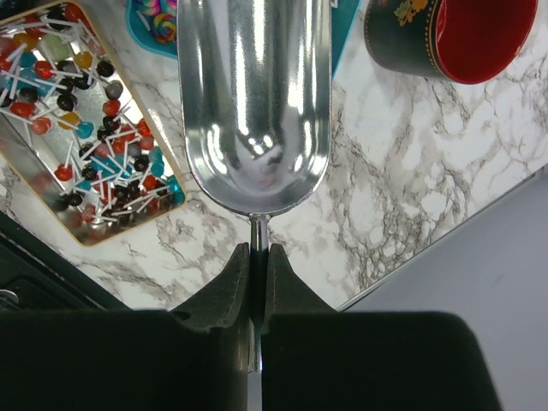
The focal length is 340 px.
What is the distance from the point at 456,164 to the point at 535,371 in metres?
0.283

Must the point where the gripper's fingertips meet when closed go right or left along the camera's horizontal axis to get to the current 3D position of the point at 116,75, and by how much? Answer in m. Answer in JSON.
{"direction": "left", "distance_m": 0.140}

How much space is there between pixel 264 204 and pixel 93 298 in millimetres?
374

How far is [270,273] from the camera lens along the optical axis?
0.106 metres

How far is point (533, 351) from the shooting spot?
16.83 inches

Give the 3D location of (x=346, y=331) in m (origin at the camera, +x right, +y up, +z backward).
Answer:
(0.007, -0.012, -0.033)

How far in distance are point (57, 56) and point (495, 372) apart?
0.602m

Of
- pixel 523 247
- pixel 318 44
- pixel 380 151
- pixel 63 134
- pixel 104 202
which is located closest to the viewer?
pixel 318 44

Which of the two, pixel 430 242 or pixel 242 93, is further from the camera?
pixel 430 242

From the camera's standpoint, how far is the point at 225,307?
0.080 meters

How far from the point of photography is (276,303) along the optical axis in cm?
8.2

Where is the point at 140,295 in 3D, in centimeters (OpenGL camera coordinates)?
(-17.4, -11.4, -42.9)

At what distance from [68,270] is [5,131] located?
16.5cm

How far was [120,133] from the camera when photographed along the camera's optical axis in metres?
0.323

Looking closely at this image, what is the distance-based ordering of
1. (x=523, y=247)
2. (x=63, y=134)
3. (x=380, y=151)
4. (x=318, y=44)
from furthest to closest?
(x=523, y=247) > (x=380, y=151) > (x=63, y=134) > (x=318, y=44)

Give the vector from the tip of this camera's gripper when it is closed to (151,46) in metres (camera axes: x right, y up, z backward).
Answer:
(-0.096, 0.150, -0.121)

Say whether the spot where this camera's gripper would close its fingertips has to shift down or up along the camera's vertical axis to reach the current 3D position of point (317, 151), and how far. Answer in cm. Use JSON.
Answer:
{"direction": "up", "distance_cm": 4.1}

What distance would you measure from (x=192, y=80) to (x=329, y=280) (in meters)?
0.440

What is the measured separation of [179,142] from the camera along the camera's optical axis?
358 mm

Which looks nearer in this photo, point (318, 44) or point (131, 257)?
point (318, 44)

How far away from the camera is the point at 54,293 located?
0.391 meters

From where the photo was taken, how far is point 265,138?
126mm

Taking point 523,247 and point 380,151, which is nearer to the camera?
point 380,151

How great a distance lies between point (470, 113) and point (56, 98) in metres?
0.490

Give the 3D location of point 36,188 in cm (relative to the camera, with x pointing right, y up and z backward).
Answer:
(-21.7, 1.7, -30.0)

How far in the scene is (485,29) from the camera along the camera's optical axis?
32.2cm

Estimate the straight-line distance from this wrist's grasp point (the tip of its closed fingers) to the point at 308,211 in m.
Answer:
0.304
